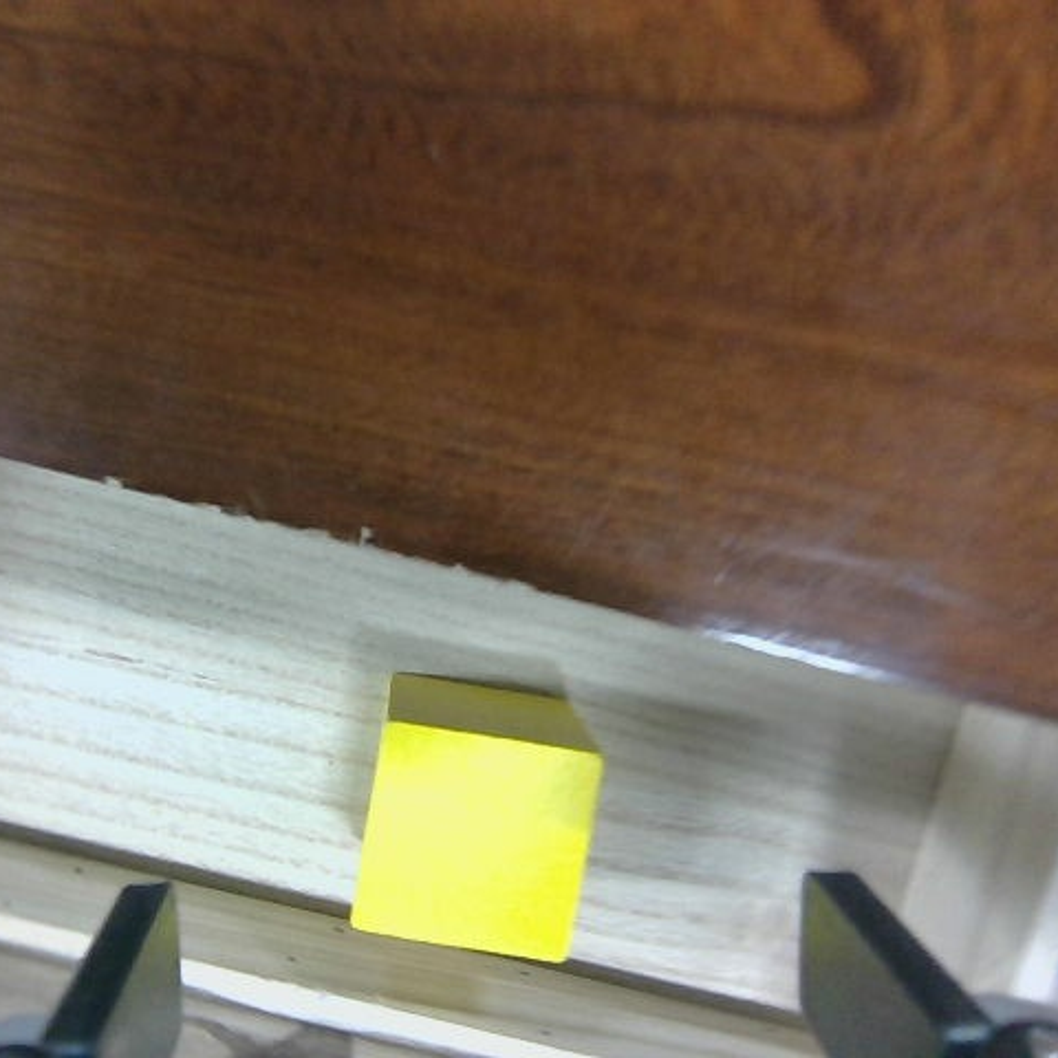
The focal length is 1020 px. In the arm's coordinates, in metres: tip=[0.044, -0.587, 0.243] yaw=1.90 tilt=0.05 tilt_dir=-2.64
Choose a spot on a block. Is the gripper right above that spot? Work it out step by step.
Block: at (481, 805)
Going straight down, the gripper lands at: (459, 761)
Error right in the picture ≈ 0.005 m
Error up in the picture ≈ -0.010 m
Picture right, in the arm's axes = (cos(yaw), sin(yaw)) = (cos(1.90), sin(1.90)) = (-0.323, 0.946)
Picture up, in the arm's axes = (-sin(yaw), cos(yaw)) = (-0.946, -0.323)
Move = error right × picture right + error up × picture up = 0.005 × (-0.323, 0.946) + (-0.010) × (-0.946, -0.323) = (0.008, 0.008) m
New position = tip + move = (0.044, -0.587) + (0.008, 0.008) = (0.052, -0.579) m
Distance to move = √(0.008² + 0.008²) = 0.011 m
Lined up (within 0.02 m)? 0.011 < 0.02, so yes
